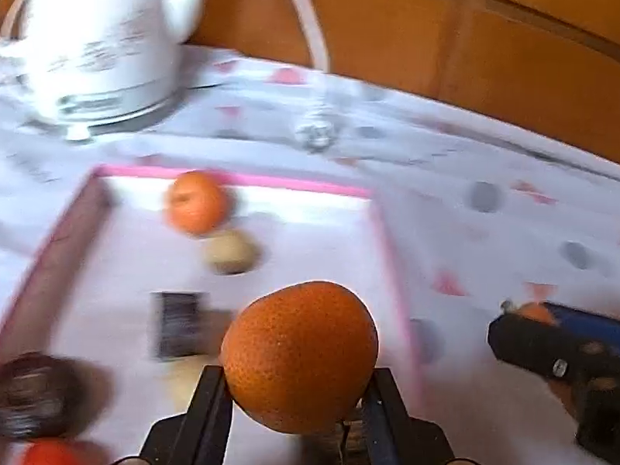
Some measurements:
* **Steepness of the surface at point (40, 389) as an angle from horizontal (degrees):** 3
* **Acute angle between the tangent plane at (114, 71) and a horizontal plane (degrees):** 90
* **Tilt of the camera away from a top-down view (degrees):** 52
